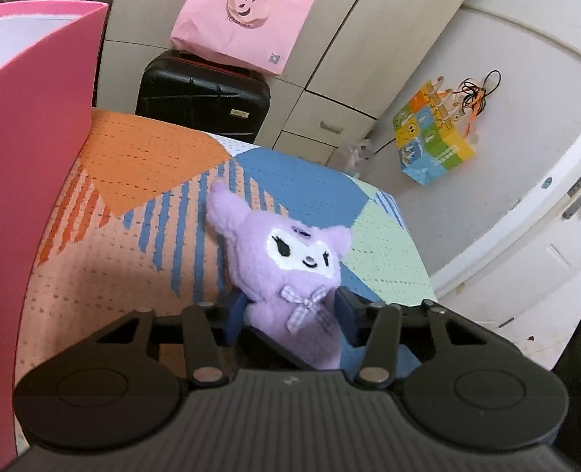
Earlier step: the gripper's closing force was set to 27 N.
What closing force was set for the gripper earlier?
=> 27 N
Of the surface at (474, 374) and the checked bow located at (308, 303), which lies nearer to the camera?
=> surface at (474, 374)
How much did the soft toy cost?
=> The photo doesn't show a price, so I can't tell.
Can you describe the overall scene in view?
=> A plush toy with a bow sits between the dark jaws of a gripper, above a patterned surface with patches of orange, blue and stripes. Behind it are pale grey cabinets, a black case and a pink bag. A colourful patterned bag hangs on the right, and a pink object fills the left edge.
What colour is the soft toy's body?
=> Light purple
